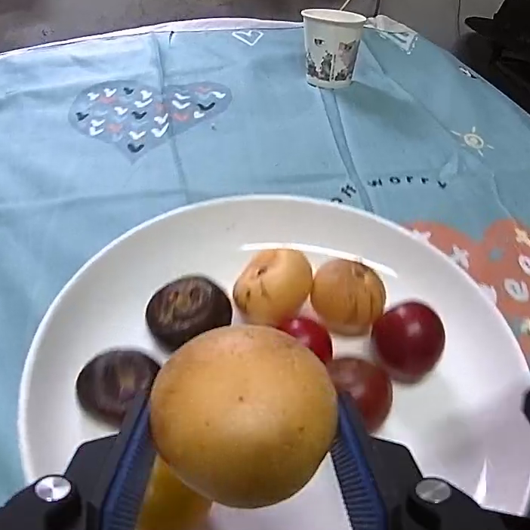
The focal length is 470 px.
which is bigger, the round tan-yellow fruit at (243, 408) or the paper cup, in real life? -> the paper cup
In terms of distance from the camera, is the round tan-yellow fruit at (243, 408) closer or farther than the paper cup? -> closer
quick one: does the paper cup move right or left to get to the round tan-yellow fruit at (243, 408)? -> left
